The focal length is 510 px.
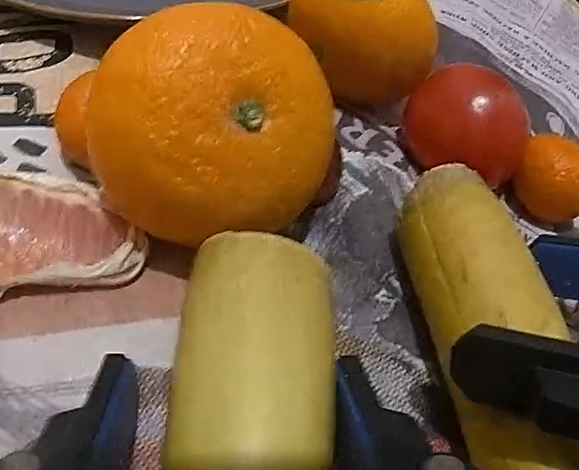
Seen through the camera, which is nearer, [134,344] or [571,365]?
[571,365]

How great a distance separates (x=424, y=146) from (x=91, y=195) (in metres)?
0.12

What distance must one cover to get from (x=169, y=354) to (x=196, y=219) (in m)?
0.04

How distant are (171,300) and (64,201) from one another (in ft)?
0.14

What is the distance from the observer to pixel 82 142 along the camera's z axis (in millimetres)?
149

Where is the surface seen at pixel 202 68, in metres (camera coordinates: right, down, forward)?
(-0.019, -0.038, 0.111)

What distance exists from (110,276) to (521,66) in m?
0.24

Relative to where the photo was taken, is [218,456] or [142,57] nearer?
[218,456]

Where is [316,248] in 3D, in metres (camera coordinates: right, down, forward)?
(0.008, 0.004, 0.152)

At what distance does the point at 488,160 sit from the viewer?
0.566ft

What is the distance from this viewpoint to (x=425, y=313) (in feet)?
0.45

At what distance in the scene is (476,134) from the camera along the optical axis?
0.557 ft

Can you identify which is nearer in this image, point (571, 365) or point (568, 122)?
point (571, 365)

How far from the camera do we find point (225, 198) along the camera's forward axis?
11.7cm

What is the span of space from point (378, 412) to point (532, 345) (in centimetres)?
3.4

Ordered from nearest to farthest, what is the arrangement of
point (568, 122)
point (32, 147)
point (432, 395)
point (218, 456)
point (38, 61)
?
point (218, 456), point (432, 395), point (32, 147), point (38, 61), point (568, 122)

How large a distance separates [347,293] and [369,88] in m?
0.09

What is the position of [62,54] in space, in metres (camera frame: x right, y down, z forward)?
(-0.093, -0.076, 0.188)

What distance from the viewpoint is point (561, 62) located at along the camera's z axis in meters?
0.27

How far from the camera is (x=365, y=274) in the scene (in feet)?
0.49

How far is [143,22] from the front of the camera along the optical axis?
0.12m

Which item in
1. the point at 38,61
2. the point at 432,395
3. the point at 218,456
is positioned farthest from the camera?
the point at 38,61

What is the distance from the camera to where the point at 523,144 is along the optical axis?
18.1cm
